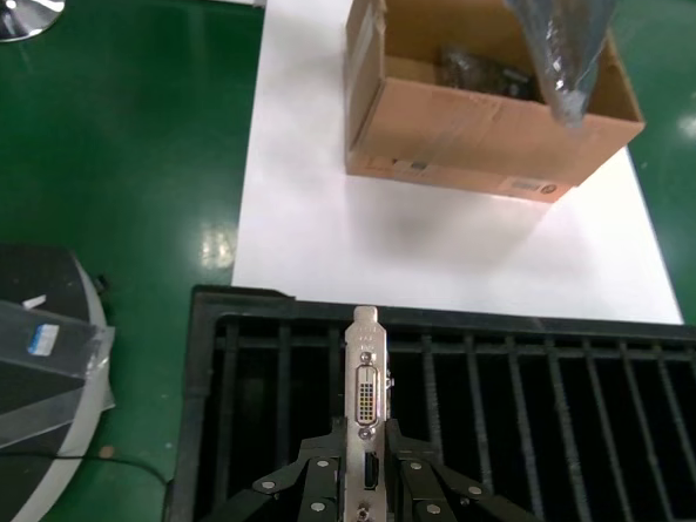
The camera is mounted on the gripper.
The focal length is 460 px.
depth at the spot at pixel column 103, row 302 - 41.8 inches
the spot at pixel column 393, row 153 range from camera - 21.7 inches
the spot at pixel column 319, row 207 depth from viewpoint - 22.2 inches
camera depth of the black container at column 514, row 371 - 15.4 inches
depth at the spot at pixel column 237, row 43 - 59.7 inches
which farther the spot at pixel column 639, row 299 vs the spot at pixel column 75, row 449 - the spot at pixel column 75, row 449
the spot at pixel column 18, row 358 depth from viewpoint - 31.3 inches
